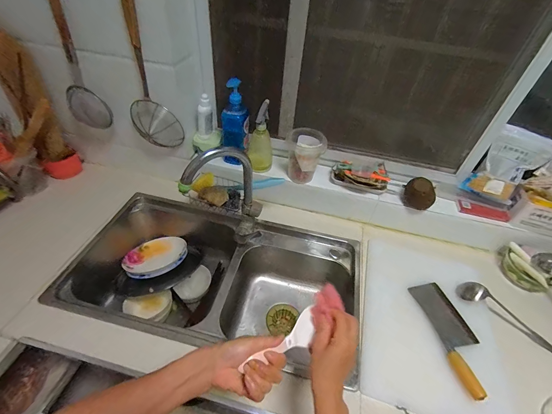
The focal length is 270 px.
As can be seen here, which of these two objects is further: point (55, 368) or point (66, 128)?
point (66, 128)

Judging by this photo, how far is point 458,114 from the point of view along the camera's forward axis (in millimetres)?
1016

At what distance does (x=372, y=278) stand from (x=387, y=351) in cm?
18.4

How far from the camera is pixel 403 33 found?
0.90 m

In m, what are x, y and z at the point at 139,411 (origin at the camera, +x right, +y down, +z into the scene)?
(-0.175, 0.262, 0.351)

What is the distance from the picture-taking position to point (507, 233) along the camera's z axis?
84.4cm

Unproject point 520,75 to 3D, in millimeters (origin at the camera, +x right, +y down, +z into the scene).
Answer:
(597, -322, 672)

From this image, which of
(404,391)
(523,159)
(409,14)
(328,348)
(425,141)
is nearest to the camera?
(328,348)

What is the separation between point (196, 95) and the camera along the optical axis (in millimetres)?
890

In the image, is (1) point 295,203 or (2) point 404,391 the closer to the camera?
(2) point 404,391

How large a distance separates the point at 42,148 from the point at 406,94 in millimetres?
1294

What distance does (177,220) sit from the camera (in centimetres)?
96.4

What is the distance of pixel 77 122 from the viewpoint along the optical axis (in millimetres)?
930

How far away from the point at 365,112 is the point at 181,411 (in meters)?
1.43

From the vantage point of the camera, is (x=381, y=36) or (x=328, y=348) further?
(x=381, y=36)

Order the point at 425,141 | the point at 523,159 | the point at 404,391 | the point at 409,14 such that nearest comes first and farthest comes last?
the point at 404,391 → the point at 523,159 → the point at 409,14 → the point at 425,141

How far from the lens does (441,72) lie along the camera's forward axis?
0.95 meters

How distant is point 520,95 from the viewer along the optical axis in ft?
2.27

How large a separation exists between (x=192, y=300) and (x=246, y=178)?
0.46 meters

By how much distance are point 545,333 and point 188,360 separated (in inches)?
36.91

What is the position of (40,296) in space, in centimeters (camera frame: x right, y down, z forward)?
(-58.2, 22.2, 67.8)

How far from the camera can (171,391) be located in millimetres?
372

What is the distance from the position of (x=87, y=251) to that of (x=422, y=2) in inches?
48.88
